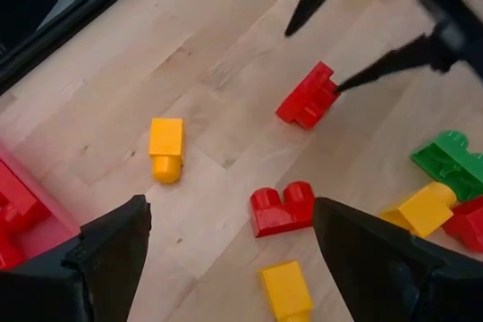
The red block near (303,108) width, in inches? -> Approximately 1.6in
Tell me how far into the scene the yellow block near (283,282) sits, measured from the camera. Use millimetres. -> Approximately 236mm
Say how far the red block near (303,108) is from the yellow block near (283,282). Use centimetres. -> Approximately 16.9cm
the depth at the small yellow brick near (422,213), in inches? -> Approximately 9.9in
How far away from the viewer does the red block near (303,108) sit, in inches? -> Approximately 11.7in
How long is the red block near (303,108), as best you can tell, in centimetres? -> Approximately 5.7cm
